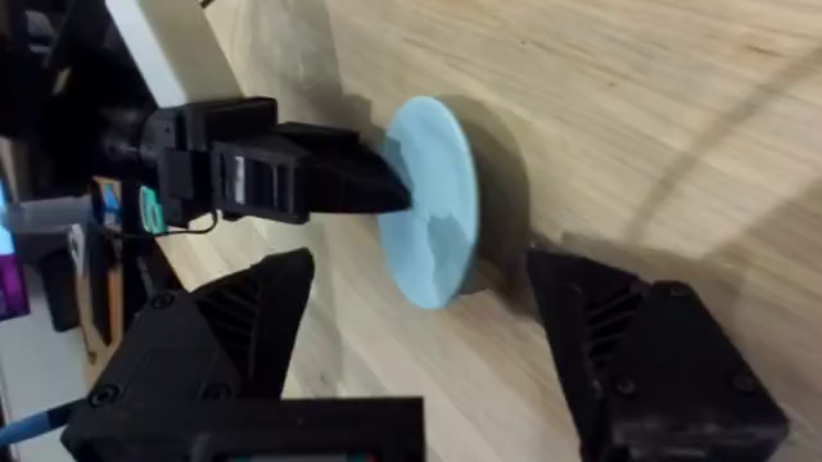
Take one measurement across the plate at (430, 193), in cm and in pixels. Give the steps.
Physical span ≈ 11.0 cm
Edge pixels: (424, 307), (435, 99)
Span in the image = sqrt((435 - 424)^2 + (307 - 99)^2) = 208 px
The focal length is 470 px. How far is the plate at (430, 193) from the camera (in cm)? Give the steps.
Distance from the camera = focal length * physical span / span in the image = 470 * 11.0 / 208 = 24.9 cm
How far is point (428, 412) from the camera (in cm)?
31.6
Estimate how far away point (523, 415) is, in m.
0.26
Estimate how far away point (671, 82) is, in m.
0.18
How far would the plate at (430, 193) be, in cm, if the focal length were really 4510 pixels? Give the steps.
Distance from the camera = focal length * physical span / span in the image = 4510 * 11.0 / 208 = 238.5 cm
